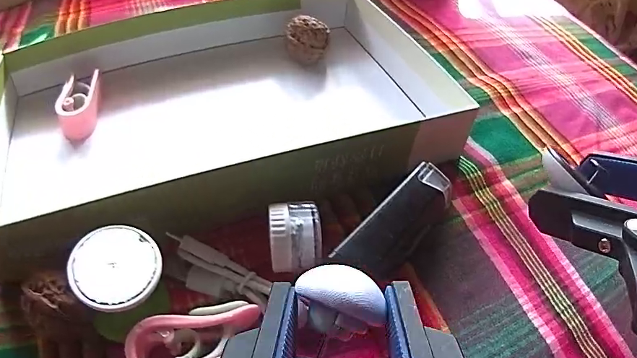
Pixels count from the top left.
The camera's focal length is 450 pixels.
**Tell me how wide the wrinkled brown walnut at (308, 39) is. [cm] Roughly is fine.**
3 centimetres

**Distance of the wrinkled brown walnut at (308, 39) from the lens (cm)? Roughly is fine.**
26 centimetres

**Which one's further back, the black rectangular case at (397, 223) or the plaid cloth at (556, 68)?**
the plaid cloth

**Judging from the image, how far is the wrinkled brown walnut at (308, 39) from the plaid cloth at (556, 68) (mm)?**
203 millimetres

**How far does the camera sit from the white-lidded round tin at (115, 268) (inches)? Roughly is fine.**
5 inches

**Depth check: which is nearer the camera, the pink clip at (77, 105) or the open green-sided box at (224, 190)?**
the open green-sided box

